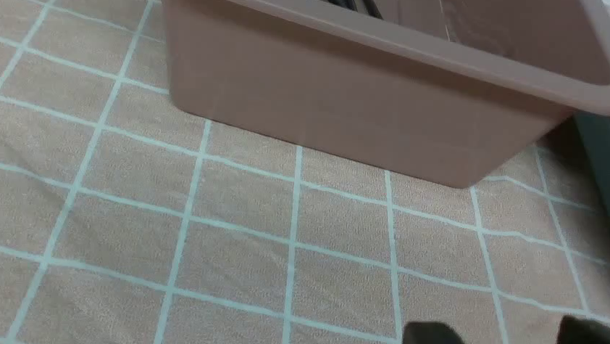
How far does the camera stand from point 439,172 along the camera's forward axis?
1.136ft

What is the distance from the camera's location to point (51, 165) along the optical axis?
0.902 feet

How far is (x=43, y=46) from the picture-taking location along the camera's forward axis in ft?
1.077

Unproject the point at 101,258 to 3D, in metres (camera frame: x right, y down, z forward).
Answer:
(-0.080, 0.034, 0.251)

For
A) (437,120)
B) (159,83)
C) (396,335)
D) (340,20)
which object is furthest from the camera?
(159,83)

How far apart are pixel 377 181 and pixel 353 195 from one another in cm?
2.1

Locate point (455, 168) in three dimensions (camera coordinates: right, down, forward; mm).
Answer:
(76, -1, 341)

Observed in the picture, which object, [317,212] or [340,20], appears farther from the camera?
[317,212]

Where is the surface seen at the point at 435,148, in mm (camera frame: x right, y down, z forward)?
(63, -11, 325)

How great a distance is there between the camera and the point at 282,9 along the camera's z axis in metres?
0.243

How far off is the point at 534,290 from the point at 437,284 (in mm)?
53

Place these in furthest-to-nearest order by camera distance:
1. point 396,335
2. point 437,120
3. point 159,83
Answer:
point 159,83, point 437,120, point 396,335

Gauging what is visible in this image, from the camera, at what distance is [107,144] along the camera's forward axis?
0.295 m

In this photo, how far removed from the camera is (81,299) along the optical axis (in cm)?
23.5

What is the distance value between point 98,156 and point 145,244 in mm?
52

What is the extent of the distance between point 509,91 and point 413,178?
8.9cm

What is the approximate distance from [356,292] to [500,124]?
0.098 meters

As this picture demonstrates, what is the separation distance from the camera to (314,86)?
29.3 centimetres

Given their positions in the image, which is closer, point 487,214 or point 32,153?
point 32,153

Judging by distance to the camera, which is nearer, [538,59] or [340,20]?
[340,20]

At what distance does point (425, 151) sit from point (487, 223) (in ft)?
0.182

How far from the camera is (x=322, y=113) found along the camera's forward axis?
311 mm

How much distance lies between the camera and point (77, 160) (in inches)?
11.11
